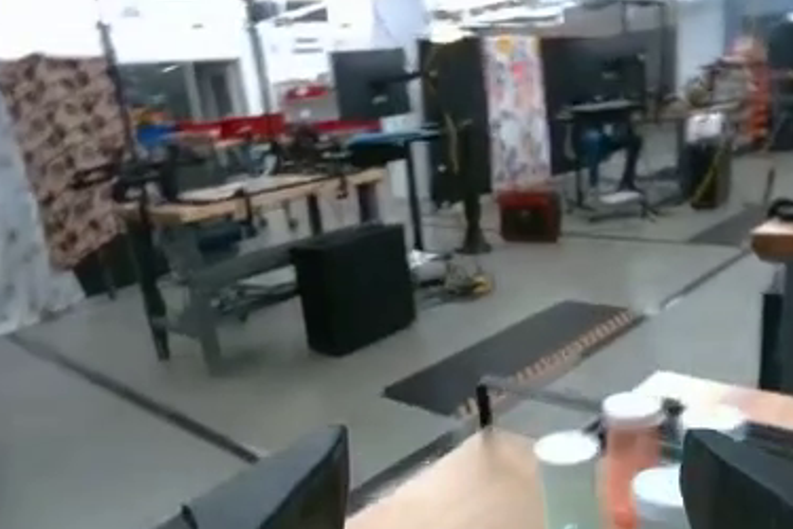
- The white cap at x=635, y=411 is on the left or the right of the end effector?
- right
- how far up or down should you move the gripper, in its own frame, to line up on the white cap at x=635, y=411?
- 0.077 m down
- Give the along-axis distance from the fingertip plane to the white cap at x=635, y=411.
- 0.178 m
